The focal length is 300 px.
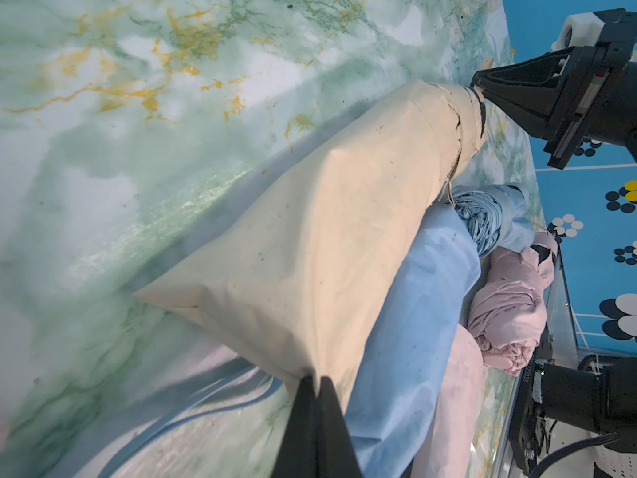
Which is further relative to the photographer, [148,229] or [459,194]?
[459,194]

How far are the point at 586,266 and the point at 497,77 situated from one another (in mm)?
538

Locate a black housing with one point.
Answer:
[525,376]

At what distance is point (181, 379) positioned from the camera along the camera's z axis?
0.367 feet

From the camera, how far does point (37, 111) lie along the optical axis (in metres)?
0.084

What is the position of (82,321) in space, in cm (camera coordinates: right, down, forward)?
(-7.3, 2.4, 9.2)

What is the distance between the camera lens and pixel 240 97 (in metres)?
0.132

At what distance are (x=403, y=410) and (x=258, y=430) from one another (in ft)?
0.217

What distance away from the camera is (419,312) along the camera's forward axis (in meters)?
0.169

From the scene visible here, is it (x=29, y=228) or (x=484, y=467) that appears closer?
(x=29, y=228)

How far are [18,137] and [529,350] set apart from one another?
0.329 m

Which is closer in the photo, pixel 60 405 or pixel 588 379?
pixel 60 405

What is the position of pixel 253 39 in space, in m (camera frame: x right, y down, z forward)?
(-0.031, -0.090, 0.138)

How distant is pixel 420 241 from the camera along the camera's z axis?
198mm

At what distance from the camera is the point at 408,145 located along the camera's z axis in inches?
6.83

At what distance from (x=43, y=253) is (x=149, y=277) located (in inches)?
1.18

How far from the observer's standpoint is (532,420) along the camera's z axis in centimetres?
38.5

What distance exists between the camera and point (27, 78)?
83 millimetres
